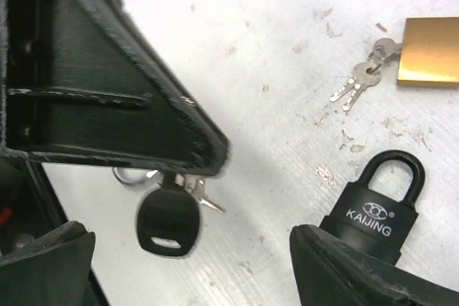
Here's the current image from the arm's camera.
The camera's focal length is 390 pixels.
If this scene were split into depth-ordered layers for compositing, would the layer for the black padlock at (374, 211) sit below the layer for the black-headed key at (166, 224)?
Answer: Yes.
One person says the black-headed key at (166, 224) is left of the black padlock at (374, 211) in the camera view; another says right. Which word did the mistaken person use: left or right?
Answer: Right.
If the camera may only move in a straight line, which of the black-headed key at (166, 224) or the black padlock at (374, 211) is the shorter trip to bump?
Answer: The black-headed key.
Horizontally in the camera view, the space between the black padlock at (374, 211) and the black-headed key at (166, 224) lies on which side of the black-headed key at (166, 224), left or right?
Answer: Right.
